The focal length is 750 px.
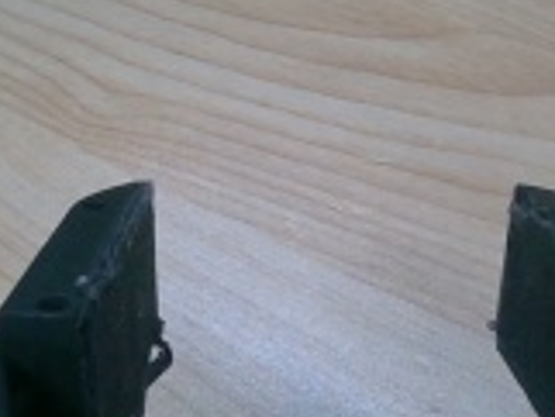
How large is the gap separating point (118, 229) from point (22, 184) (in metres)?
0.081

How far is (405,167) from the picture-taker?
16.2 cm

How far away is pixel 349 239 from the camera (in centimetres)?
15.0

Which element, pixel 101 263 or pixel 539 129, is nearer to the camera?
pixel 101 263

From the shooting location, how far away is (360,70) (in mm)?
183

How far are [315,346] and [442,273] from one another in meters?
0.030

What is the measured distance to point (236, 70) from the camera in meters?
0.183

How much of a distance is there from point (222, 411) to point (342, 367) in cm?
2.2

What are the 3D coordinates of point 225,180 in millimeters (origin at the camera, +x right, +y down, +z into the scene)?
(-11, -6, 160)

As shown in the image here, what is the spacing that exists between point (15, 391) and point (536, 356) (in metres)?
0.061

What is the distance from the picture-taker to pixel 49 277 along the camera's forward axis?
0.076 meters

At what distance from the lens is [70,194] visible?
0.158m

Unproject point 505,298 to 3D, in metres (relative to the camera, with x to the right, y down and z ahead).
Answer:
(0.031, 0.012, 0.102)

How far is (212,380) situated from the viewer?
0.130 meters

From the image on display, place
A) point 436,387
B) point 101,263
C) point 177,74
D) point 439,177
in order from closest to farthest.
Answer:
point 101,263, point 436,387, point 439,177, point 177,74

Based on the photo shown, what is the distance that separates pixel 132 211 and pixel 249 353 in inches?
1.95

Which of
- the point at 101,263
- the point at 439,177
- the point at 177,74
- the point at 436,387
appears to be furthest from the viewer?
the point at 177,74

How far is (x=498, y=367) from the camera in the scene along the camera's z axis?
131 millimetres

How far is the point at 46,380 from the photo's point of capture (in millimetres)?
70

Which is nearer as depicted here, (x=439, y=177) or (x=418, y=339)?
(x=418, y=339)

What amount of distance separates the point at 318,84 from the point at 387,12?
0.114 feet

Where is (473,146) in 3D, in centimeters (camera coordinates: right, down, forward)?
(4.3, -1.4, 16.6)

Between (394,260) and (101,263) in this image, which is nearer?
(101,263)
